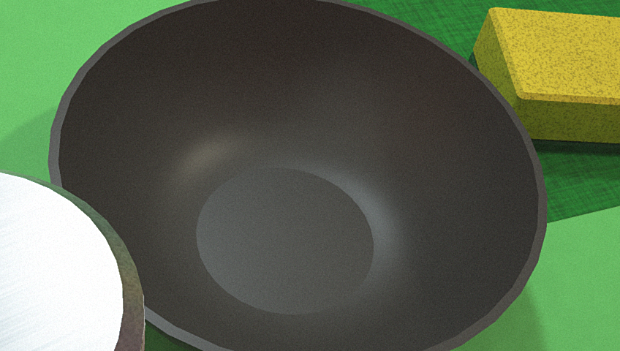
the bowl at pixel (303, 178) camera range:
32.0 cm
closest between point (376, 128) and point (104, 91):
point (104, 91)
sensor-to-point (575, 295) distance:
31.0 cm
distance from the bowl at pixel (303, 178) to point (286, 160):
1.0 cm
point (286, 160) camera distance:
32.4 cm
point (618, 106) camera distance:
33.8 cm
